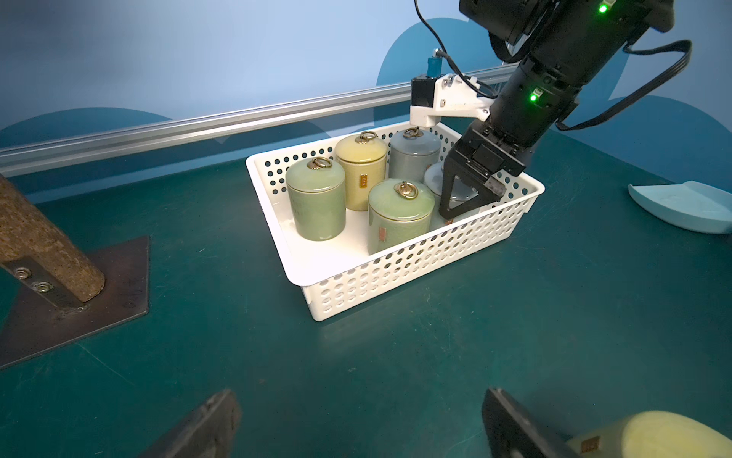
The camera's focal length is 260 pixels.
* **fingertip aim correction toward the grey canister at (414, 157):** Right by 79 millimetres / up by 30 millimetres.
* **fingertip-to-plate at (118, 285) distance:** 371 millimetres.
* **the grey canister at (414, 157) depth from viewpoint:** 380 millimetres.
